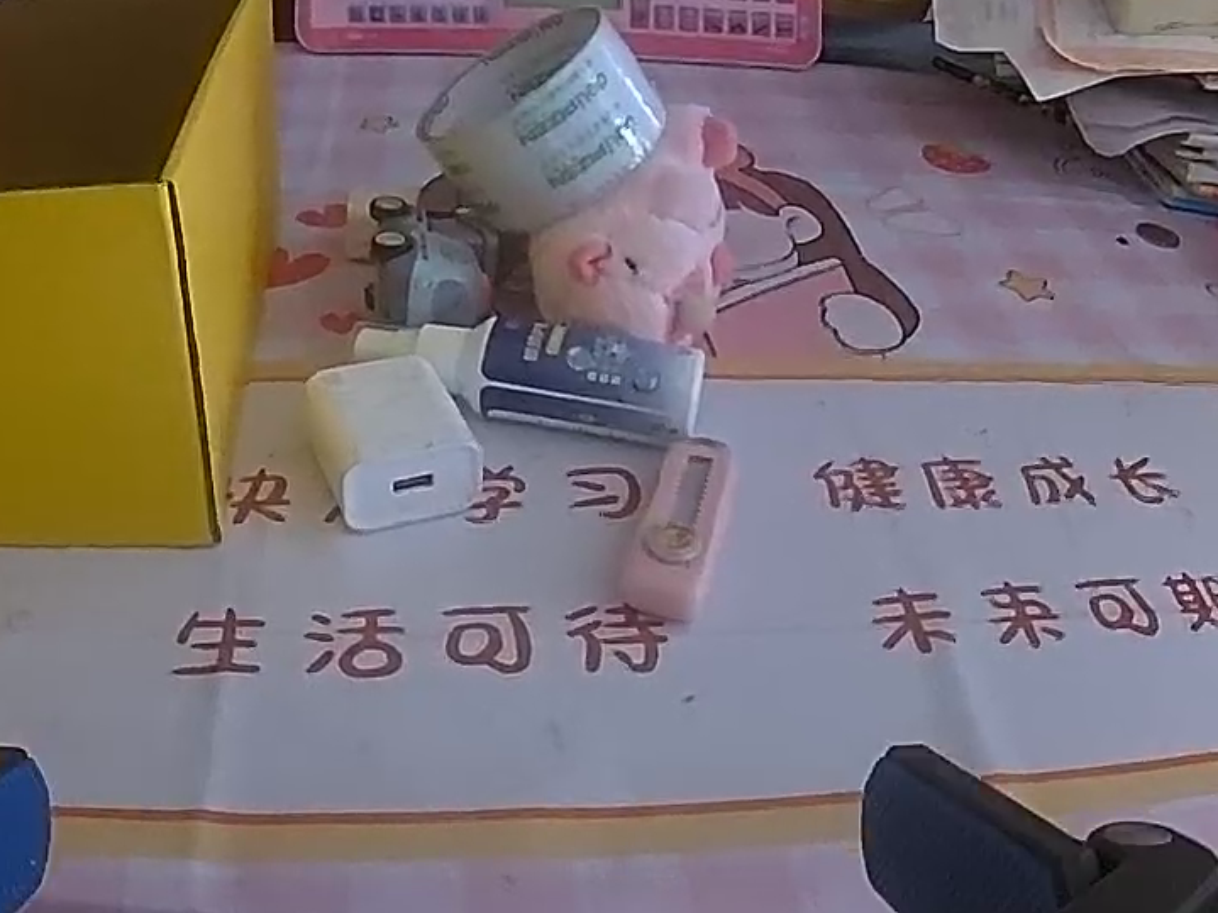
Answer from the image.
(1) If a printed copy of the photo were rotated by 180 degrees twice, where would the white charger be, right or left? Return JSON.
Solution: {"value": "left"}
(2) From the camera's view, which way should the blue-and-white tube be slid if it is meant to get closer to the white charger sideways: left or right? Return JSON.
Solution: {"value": "left"}
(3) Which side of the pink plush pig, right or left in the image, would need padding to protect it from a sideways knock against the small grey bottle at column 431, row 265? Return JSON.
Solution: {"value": "left"}
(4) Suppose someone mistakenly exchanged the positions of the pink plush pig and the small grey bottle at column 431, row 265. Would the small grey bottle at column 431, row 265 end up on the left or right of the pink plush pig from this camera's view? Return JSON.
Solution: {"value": "right"}
